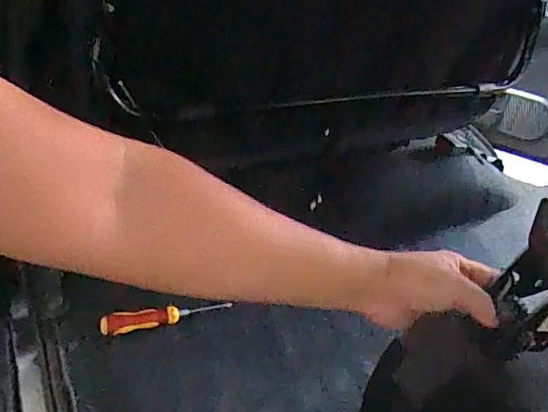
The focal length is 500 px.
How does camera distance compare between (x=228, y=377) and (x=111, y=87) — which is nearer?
(x=111, y=87)

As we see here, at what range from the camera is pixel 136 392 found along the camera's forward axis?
0.741 meters

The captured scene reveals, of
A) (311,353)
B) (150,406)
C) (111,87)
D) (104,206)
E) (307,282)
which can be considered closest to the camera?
(104,206)

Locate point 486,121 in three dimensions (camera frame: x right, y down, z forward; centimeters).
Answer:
(81.7, -32.5, 191.3)

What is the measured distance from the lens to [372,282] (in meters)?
0.449

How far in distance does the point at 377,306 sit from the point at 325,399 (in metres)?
0.355

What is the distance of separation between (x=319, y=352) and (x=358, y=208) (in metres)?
0.465

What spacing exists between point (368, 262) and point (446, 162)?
0.748 metres

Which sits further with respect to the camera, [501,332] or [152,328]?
[152,328]

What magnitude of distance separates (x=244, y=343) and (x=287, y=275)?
0.437m

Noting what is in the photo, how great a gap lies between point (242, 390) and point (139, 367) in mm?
161

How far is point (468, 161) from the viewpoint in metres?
1.131

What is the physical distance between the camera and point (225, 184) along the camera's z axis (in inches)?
15.25

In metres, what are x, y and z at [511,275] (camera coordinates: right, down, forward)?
(0.222, 0.064, 0.471)

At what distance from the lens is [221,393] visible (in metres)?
0.746

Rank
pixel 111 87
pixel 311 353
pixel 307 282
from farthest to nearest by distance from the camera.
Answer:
pixel 311 353
pixel 111 87
pixel 307 282

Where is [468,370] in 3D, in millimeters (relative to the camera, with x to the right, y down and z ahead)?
(195, 165, 510)

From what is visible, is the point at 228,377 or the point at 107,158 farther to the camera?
the point at 228,377

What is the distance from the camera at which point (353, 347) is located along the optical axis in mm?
814

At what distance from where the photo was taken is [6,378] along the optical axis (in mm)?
851

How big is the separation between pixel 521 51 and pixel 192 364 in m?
0.803

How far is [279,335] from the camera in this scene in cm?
83.1

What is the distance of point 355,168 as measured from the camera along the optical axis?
43.35 inches
